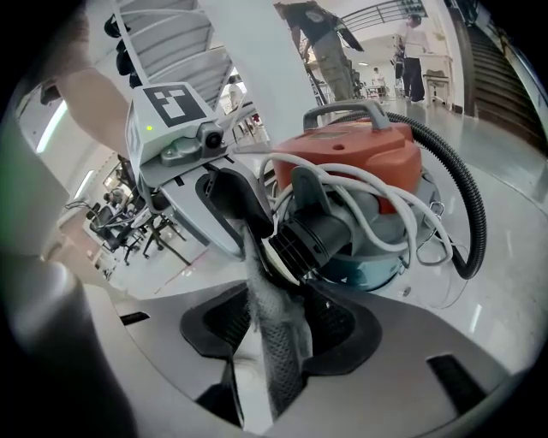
Is point [279, 115] located more distant from the camera compared to point [210, 228]? Return a boolean.
Answer: true
How far apart are point [209, 220] and point [169, 192] in real space, point to point (millimetres)?
Answer: roughly 45 millimetres
What's the distance to point [209, 220] from the camera position (millimetres)?
Answer: roughly 105 millimetres
